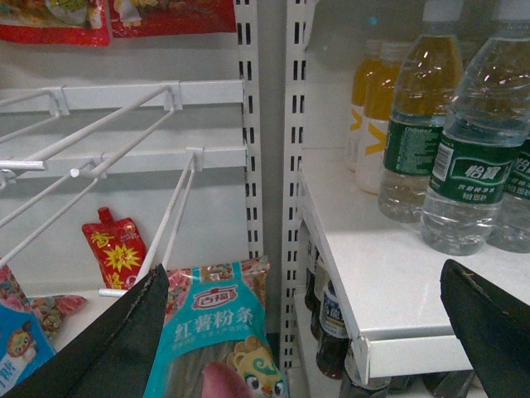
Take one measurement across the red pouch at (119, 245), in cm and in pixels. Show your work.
Real size ~ 8.7 cm
Edge pixels: (95, 256), (140, 237)
Size in pixels = sqrt((140 - 95)**2 + (256 - 237)**2) = 49 px
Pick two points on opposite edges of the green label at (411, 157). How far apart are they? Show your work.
Real size ~ 5.1 cm
Edge pixels: (409, 174), (415, 126)
Size in pixels = sqrt((415 - 409)**2 + (174 - 126)**2) = 48 px
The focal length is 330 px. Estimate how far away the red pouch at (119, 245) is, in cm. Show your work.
Depth = focal length * real size / size in pixels = 330 * 8.7 / 49 = 58.6 cm
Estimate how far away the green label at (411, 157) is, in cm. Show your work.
Depth = focal length * real size / size in pixels = 330 * 5.1 / 48 = 35.1 cm
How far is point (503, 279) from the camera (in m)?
0.303
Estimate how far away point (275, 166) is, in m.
0.574
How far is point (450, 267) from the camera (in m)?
0.096
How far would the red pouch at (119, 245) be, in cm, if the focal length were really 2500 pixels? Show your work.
Depth = focal length * real size / size in pixels = 2500 * 8.7 / 49 = 443.9 cm
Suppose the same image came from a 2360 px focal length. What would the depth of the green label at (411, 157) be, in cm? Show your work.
Depth = focal length * real size / size in pixels = 2360 * 5.1 / 48 = 250.8 cm
